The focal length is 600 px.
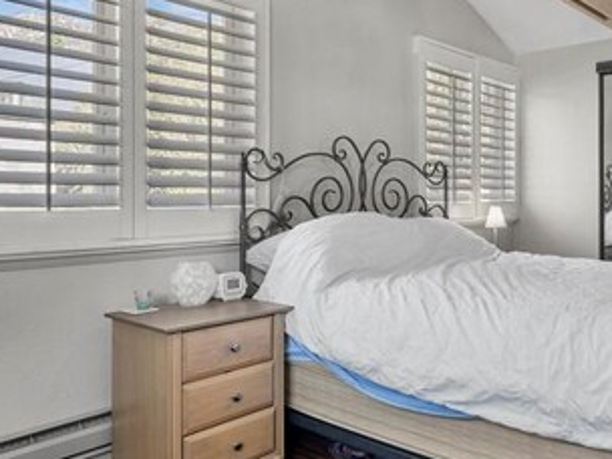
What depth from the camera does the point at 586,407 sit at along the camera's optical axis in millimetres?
1647

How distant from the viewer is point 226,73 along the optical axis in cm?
309

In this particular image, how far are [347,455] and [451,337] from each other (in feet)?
3.15

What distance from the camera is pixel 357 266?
2.67 meters

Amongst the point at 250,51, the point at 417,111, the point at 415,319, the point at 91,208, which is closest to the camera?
the point at 415,319

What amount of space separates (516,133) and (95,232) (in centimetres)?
349

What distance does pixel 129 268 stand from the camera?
9.22 feet

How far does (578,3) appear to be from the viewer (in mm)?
3193

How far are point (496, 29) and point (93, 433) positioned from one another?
398 centimetres

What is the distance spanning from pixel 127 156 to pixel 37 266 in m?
0.55

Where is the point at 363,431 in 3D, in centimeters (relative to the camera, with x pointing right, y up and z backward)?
(25, -82, -247)

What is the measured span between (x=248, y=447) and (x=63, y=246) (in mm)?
1065

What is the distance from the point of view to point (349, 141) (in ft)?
12.1

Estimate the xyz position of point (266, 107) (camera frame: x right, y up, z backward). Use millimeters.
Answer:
(-184, 641, -3217)

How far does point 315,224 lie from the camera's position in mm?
2834

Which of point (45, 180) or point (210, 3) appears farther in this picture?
point (210, 3)

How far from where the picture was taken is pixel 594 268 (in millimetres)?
2798

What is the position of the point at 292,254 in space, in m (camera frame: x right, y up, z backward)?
(-0.04, -0.11, -2.76)

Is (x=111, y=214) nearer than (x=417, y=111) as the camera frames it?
Yes

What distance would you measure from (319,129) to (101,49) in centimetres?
126

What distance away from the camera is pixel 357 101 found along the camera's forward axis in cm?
372

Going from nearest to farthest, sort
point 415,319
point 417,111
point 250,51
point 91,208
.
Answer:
point 415,319, point 91,208, point 250,51, point 417,111
